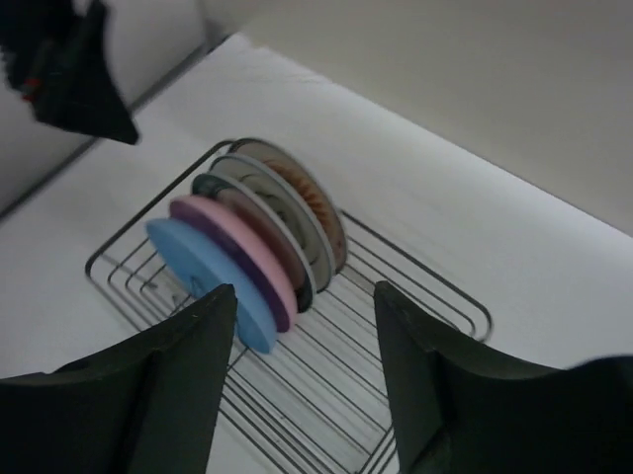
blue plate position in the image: (203, 272)
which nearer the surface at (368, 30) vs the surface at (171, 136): the surface at (368, 30)
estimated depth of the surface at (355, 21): 57.9 cm
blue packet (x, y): not in this picture
